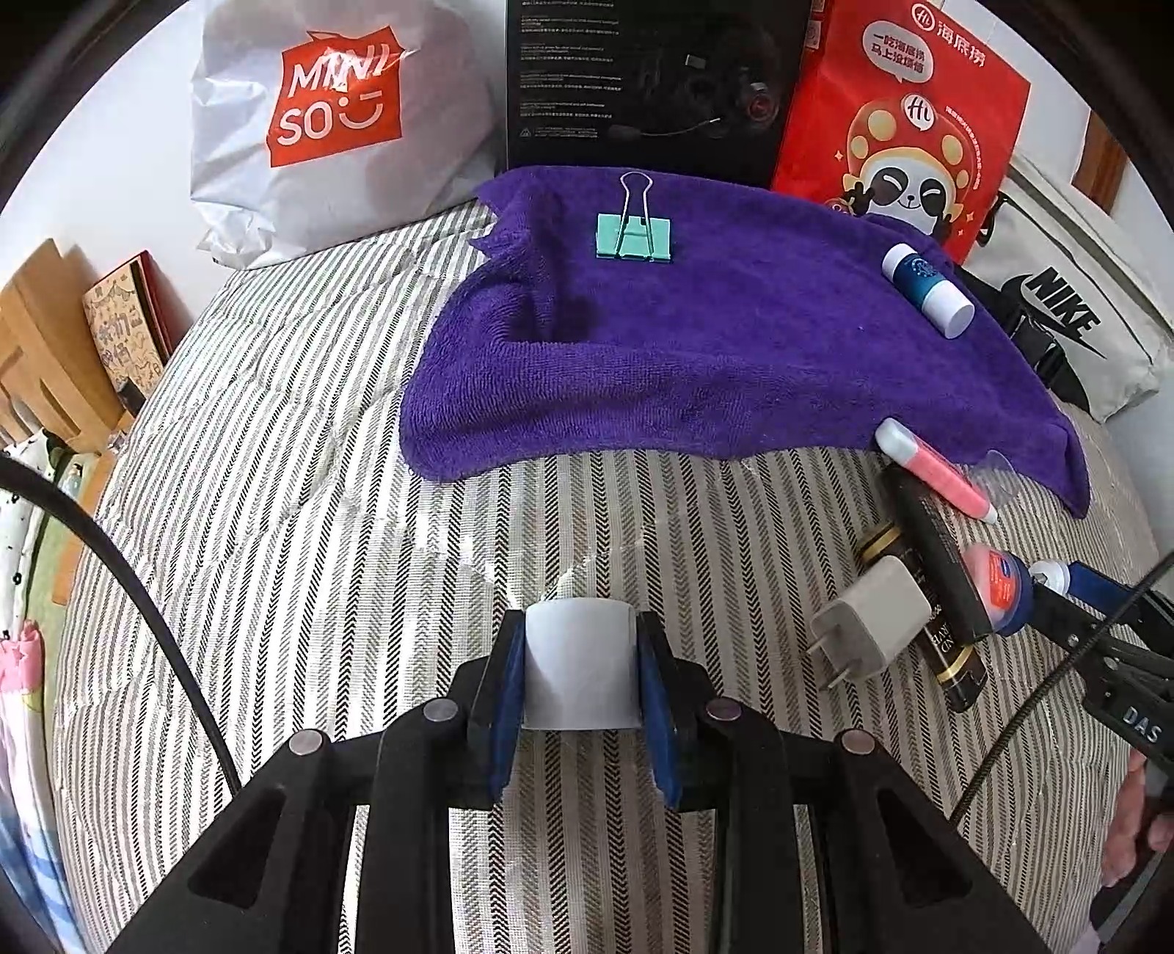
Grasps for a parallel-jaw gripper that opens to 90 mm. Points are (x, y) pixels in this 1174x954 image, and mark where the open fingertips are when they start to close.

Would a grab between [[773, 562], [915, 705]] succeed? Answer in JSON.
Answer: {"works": true}

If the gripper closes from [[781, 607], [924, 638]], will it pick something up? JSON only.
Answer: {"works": true}

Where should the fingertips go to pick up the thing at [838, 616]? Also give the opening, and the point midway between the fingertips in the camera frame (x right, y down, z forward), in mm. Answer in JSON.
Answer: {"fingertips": [[812, 571], [892, 690]], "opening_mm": 50, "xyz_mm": [88, 39, 121]}

